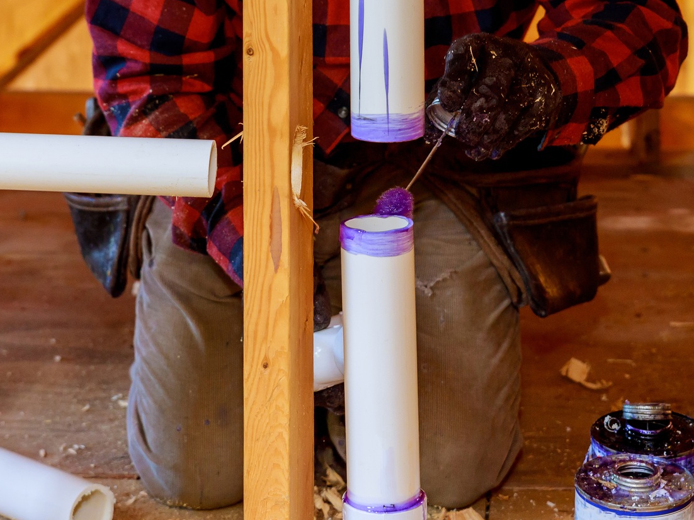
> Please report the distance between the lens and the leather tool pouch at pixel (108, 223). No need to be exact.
1.9 m
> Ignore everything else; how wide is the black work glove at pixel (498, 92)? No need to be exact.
0.1 m
